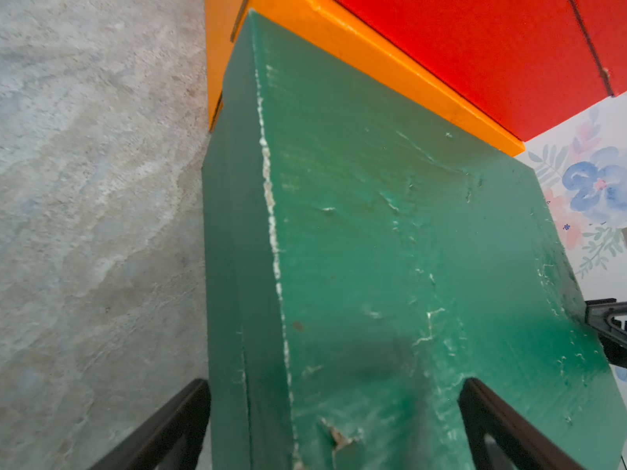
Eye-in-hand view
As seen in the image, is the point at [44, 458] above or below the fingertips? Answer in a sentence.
In the image, the point at [44, 458] is below the fingertips.
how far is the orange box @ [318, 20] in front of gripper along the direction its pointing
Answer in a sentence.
I'd say 4.5 in.
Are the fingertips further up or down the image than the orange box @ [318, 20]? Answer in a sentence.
The fingertips are further down in the image.
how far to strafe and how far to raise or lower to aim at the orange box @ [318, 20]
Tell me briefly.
Just 0.4 in to the left and 4.8 in up.
